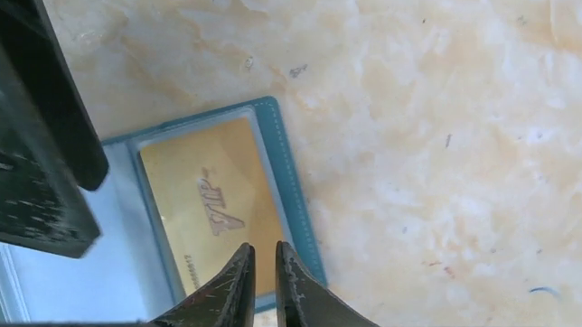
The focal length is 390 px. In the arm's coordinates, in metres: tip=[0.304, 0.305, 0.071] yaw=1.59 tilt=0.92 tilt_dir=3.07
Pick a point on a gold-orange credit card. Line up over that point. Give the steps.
Gold-orange credit card: pixel (204, 171)
Spot straight below the gripper: (253, 241)
Offset right in the picture ≈ -0.025 m
Offset up in the picture ≈ 0.034 m
Picture right, in the arm's axes = (cos(yaw), sin(yaw)) = (cos(1.59), sin(1.59)) = (-0.019, 1.000)
Picture up, in the arm's axes = (-sin(yaw), cos(yaw)) = (-1.000, -0.019)
Move = offset right · picture right + offset up · picture up = -0.025 · (-0.019, 1.000) + 0.034 · (-1.000, -0.019) = (-0.034, -0.026) m
Goal = tip + move = (0.304, 0.305) + (-0.034, -0.026) = (0.270, 0.279) m
Length of the move = √((-0.034)² + (-0.026)²) = 0.043 m
Already lined up (within 0.02 m)? 0.043 ≥ 0.02, so no
